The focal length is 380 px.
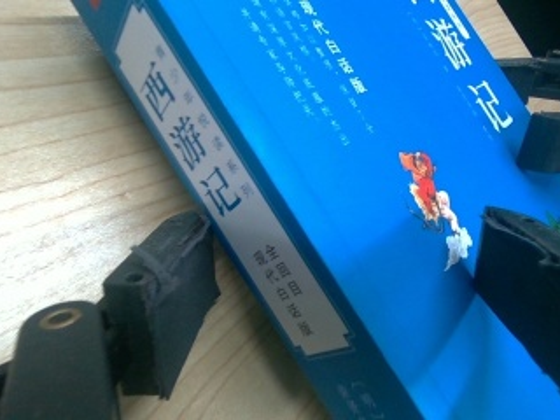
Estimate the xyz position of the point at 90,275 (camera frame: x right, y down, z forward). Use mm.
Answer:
(-46, 16, 94)

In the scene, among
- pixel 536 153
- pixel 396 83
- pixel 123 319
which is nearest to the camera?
pixel 123 319

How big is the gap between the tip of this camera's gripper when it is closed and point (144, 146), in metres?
0.063

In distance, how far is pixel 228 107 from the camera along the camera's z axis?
0.078m

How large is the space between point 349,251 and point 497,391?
4.8 centimetres

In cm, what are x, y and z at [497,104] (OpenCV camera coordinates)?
(9.8, -4.8, 16.4)

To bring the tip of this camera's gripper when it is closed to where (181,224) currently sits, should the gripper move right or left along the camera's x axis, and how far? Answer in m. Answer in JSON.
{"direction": "left", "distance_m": 0.038}

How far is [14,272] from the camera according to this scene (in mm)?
87

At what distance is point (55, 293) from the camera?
0.293ft

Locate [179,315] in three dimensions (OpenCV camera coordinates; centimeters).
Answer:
(-1.9, 2.0, 7.2)

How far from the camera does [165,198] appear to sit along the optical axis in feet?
0.367

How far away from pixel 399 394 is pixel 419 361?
10 millimetres

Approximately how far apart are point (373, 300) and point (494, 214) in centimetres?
4.0

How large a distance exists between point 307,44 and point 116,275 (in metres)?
0.066

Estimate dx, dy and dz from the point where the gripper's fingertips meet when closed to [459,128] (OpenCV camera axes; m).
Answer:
(0.048, -0.037, 0.021)

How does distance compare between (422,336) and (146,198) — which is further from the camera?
(146,198)

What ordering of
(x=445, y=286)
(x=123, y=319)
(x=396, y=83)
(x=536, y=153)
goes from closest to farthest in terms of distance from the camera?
(x=123, y=319) < (x=445, y=286) < (x=396, y=83) < (x=536, y=153)

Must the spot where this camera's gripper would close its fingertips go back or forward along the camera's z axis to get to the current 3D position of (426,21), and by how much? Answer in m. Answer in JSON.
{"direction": "forward", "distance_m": 0.041}

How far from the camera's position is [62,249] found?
0.093 meters

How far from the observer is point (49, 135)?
10.2cm

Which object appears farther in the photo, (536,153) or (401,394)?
(536,153)

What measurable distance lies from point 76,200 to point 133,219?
14mm

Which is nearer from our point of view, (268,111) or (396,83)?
(268,111)

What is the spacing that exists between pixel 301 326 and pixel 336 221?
0.075ft

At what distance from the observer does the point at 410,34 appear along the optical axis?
0.138 m

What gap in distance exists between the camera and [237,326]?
10.9cm

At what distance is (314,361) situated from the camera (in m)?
0.079
